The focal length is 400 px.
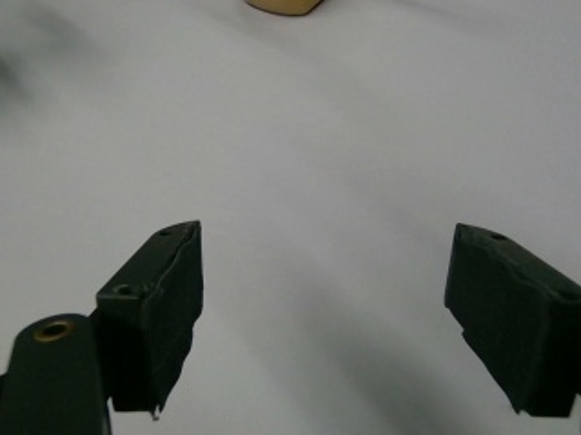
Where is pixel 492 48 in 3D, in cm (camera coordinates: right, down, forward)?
(11.5, -9.6, 22.3)

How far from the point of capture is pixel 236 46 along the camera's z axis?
0.894 feet

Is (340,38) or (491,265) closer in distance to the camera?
(491,265)

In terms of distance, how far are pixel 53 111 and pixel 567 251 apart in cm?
32.2

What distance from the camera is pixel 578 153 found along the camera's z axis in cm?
17.9

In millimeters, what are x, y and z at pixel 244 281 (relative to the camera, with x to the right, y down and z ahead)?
(-21, 30, 181)

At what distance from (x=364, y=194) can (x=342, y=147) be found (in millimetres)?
32

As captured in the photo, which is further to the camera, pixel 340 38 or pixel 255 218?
pixel 340 38

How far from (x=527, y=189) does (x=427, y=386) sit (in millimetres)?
98

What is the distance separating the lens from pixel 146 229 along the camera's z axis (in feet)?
0.686

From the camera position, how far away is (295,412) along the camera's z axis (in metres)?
0.149

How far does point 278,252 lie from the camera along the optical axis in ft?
0.607

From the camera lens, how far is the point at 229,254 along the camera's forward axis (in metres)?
0.190

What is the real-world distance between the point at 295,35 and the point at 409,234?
0.166 metres

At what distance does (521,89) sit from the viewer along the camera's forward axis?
20.5cm

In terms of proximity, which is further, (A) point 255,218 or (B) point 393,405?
(A) point 255,218

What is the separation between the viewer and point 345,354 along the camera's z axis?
15.6cm
